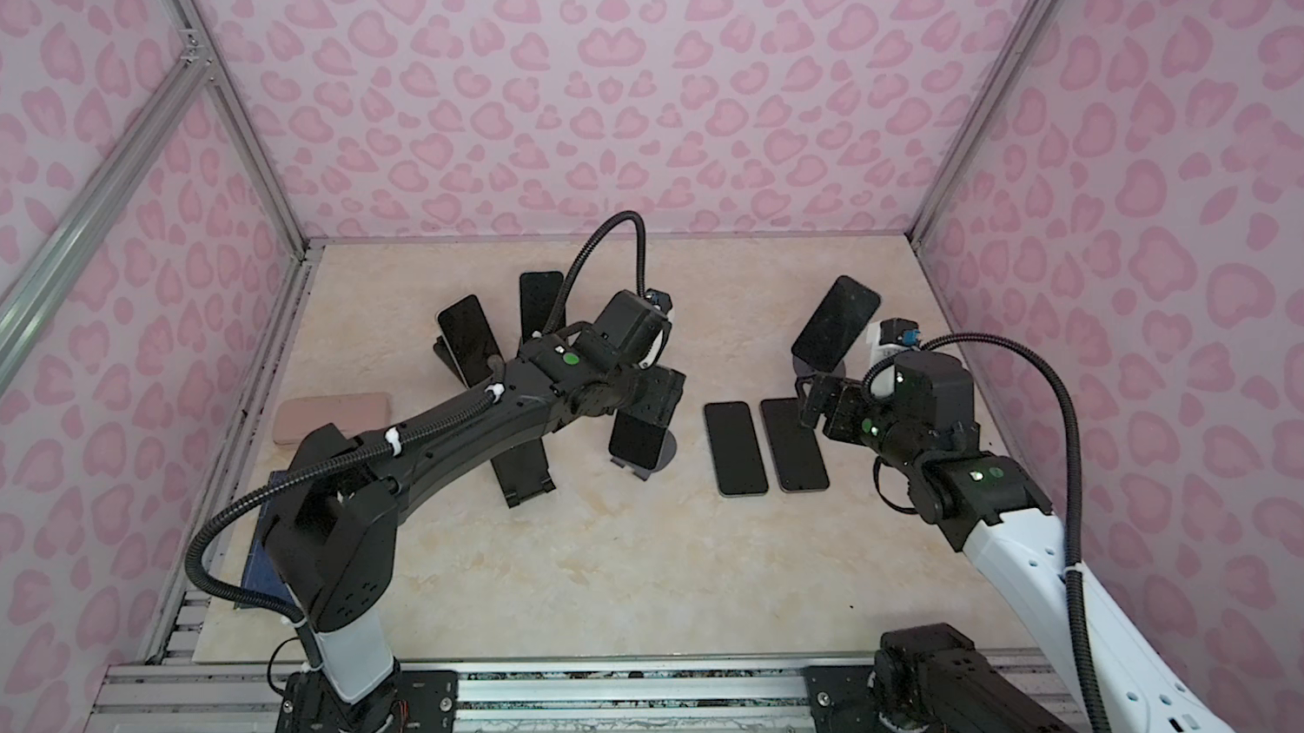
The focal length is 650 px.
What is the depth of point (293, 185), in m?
1.157
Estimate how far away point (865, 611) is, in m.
0.819
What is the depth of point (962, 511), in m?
0.545
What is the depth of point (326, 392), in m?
1.021
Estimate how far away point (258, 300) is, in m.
1.142
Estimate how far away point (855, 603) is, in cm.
82.6
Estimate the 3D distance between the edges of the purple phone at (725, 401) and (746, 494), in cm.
14.0
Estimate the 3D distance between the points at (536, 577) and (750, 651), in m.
0.277
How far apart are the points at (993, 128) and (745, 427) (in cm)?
63.7
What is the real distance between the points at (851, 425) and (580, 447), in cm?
38.8
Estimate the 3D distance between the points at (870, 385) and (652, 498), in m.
0.358
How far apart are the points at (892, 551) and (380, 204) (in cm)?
99.2
